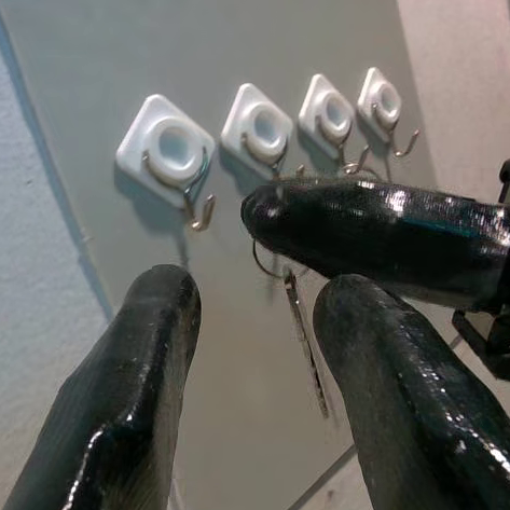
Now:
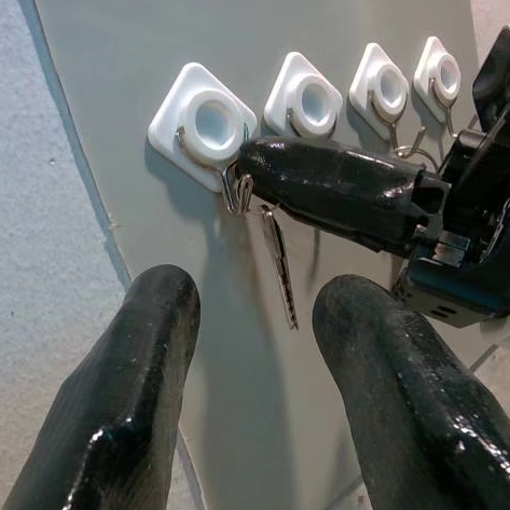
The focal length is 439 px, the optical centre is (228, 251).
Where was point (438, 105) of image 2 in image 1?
[381, 127]
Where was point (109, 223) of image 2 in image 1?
[82, 237]
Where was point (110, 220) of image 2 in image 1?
[83, 234]
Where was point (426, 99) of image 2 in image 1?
[370, 123]
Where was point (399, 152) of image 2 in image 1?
[347, 169]
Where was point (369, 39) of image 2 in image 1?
[314, 71]
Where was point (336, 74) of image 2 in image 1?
[284, 102]
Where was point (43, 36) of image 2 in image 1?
[20, 73]
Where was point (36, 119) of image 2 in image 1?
[14, 146]
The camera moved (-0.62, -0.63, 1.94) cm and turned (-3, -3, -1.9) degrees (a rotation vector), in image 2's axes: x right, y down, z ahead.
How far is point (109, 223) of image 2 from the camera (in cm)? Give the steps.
Same point in image 1: (82, 237)
Lens distortion: small
With the camera's turn undone = (82, 237) rotated by (3, 3, 1.9) degrees = (108, 210)
Disparity in y = 210 - 223 = -13 px
Pixels from centre = 210 - 251 = -41 px
Depth = (focal length × move down - pixels from centre × move ahead) / disparity = (439 × (-0.63) - (-41) × 1.94) / (-13) = (-276.57 - (-79.54)) / (-13) = -197.03 / (-13) = 15.2 cm
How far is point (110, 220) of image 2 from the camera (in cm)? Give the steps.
Same point in image 1: (83, 234)
Lens distortion: small
With the camera's turn undone = (83, 234) rotated by (3, 3, 1.9) degrees = (109, 207)
Disparity in y = 207 - 220 = -13 px
Pixels from centre = 207 - 251 = -44 px
Depth = (focal length × move down - pixels from centre × move ahead) / disparity = (439 × (-0.63) - (-44) × 1.94) / (-13) = (-276.57 - (-85.36)) / (-13) = -191.21 / (-13) = 14.7 cm
